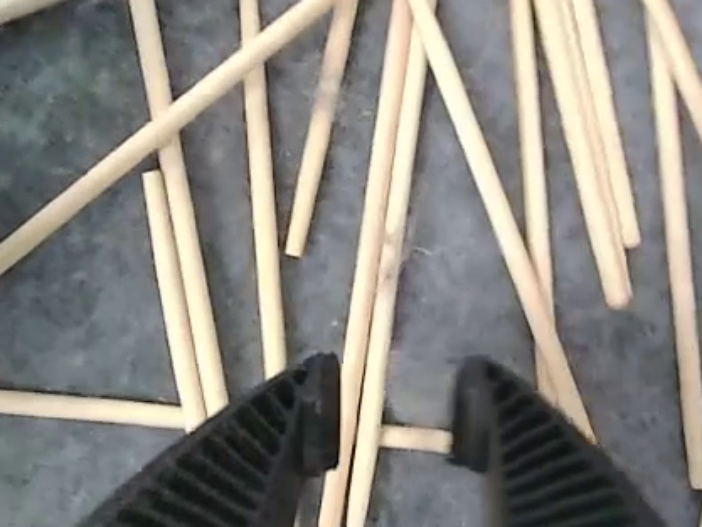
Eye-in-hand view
dist point (x=108, y=135) to point (x=204, y=10) in cm? Round it. Close to 4 centimetres.
How far away does point (x=108, y=135) sit from the point where this was shot in cm? Round it. Depth: 20 centimetres.
Estimate how far point (x=462, y=475) lies from point (x=699, y=381) in the physical scene. I need it in cm. Round it. It comes to 7 centimetres.
